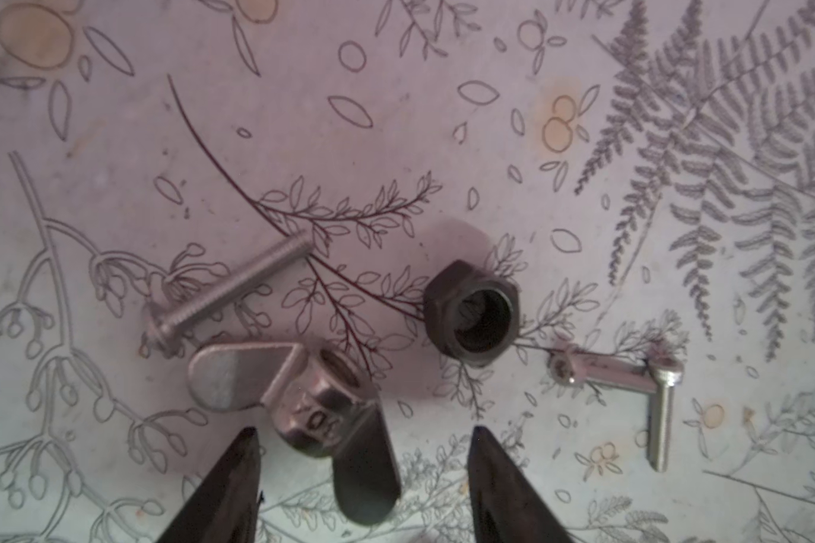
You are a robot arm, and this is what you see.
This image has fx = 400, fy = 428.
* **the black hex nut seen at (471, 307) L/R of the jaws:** Right.
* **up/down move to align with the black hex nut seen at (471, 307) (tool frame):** 0.024 m up.
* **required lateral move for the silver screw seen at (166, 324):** Left.
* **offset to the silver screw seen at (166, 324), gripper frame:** 0.046 m left / 0.026 m up / 0.008 m forward.
